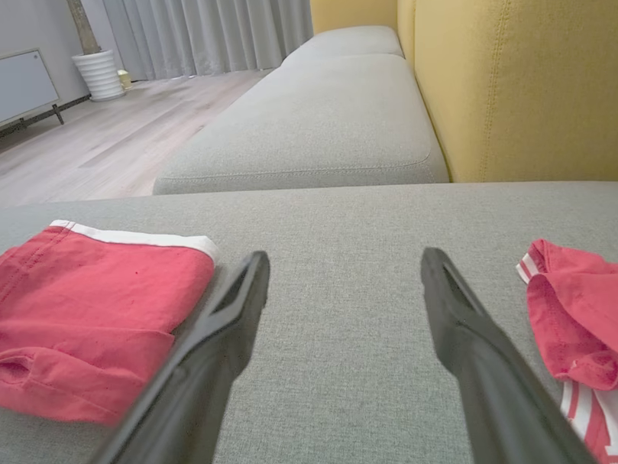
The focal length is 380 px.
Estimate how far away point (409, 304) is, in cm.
28.8
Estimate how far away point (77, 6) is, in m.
2.893
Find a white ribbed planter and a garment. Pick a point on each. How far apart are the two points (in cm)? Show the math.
White ribbed planter: pixel (96, 64), depth ≈ 300.6 cm
Garment: pixel (79, 303), depth ≈ 26.9 cm
Difference across the image ≈ 227.9 cm
Depth difference = 300.6 − 26.9 = 273.7 cm
Total distance = √(difference across the image² + depth difference²) = √(227.9² + 273.7²) = 356.2 cm
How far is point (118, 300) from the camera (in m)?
0.274
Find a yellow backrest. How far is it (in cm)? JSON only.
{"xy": [568, 12], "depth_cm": 44.2}
